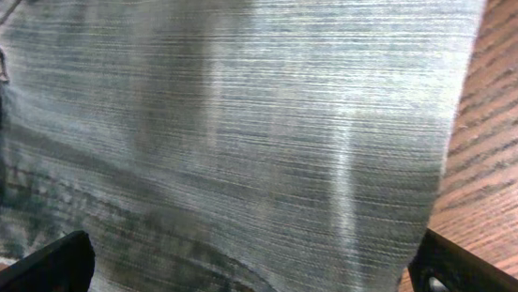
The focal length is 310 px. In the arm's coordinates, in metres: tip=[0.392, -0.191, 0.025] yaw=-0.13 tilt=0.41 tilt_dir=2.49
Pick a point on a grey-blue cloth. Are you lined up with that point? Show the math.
Grey-blue cloth: at (198, 112)
Where the gripper would land: (241, 239)
Gap right in the image ≈ -0.015 m
Gap up in the image ≈ 0.040 m
Image right, in the arm's axes = (cos(yaw), sin(yaw)) = (cos(-0.13), sin(-0.13)) = (0.992, -0.130)
Image up, in the arm's axes = (-sin(yaw), cos(yaw)) = (0.130, 0.992)
Move = gap right × image right + gap up × image up = -0.015 × (0.992, -0.130) + 0.040 × (0.130, 0.992) = (-0.010, 0.042) m
Goal = tip + move = (0.392, -0.191) + (-0.010, 0.042) = (0.382, -0.149) m
Distance to move = √((-0.010)² + 0.042²) = 0.043 m
Lined up (within 0.02 m)? 0.043 ≥ 0.02, so no
